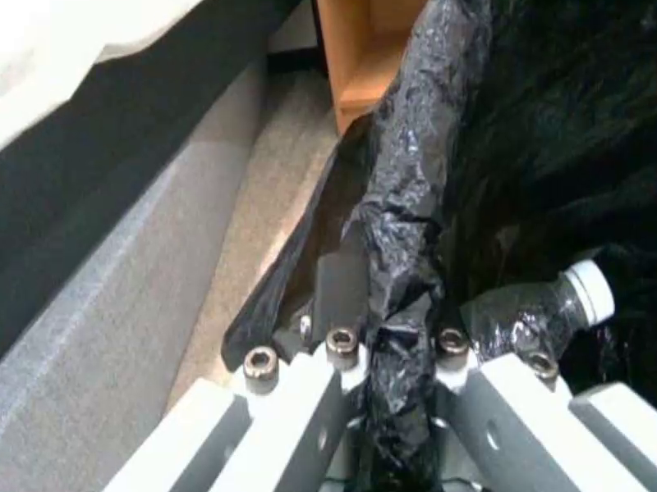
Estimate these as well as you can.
Input: Is point (203, 267) nearer to the camera than point (17, 474), or the other way round?
Output: The closer one is point (17, 474).
Input: Could you estimate how far point (130, 429) is from the camera?
Output: Estimated at 16.7 inches.
Input: Guess how far point (173, 266) is from the lens.
Output: I'd estimate 20.0 inches.
Input: Point (117, 16): less than 17 inches from camera?
Output: Yes
